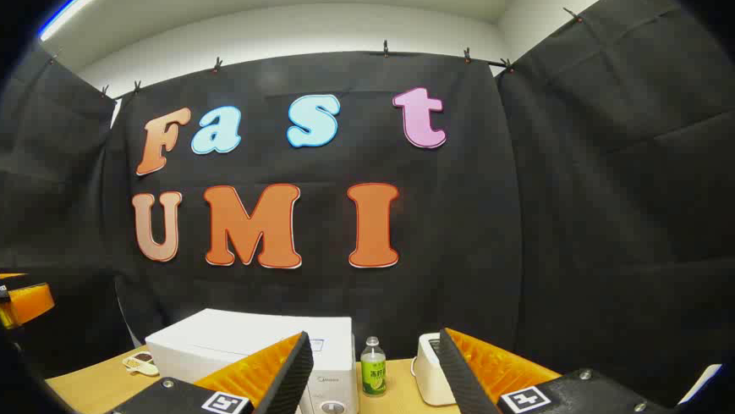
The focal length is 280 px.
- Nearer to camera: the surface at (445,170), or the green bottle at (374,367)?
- The green bottle at (374,367).
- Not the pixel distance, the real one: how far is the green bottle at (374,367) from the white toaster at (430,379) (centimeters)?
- 13.1cm.
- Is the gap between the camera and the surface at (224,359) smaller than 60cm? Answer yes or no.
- Yes.
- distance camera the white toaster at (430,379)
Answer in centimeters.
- 45.3cm.
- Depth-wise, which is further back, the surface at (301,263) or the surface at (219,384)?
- The surface at (301,263).
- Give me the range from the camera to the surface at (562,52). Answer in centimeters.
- 64.7cm.
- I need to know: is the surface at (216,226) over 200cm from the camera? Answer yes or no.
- No.
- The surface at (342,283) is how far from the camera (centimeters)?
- 80.8cm.
